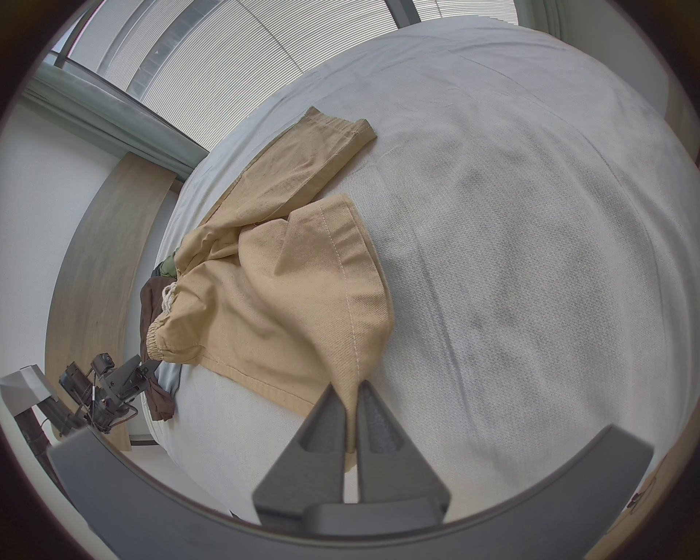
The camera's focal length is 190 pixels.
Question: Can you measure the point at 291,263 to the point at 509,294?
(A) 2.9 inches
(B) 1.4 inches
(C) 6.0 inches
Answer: C

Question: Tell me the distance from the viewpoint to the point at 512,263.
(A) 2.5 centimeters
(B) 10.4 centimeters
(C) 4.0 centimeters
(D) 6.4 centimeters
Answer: B

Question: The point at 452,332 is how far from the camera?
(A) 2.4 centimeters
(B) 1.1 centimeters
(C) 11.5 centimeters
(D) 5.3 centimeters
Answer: C

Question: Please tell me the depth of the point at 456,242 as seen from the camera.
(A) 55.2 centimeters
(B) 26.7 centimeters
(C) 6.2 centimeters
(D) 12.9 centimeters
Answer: D

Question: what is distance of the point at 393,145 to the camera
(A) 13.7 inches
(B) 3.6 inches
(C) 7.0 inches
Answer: C

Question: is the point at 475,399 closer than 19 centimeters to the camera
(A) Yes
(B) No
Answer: A

